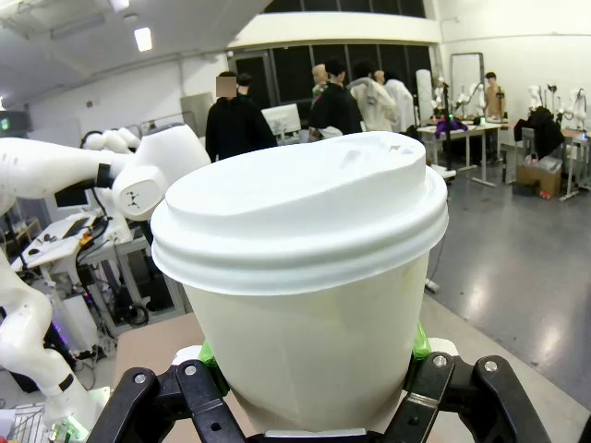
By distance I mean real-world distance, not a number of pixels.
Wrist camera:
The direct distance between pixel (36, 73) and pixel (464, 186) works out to 6.13m.
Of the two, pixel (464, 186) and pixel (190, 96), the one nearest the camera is pixel (464, 186).
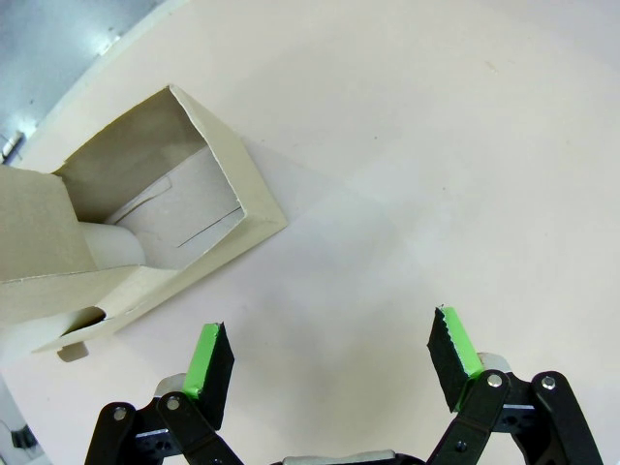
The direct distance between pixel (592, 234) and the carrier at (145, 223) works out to 0.36m.
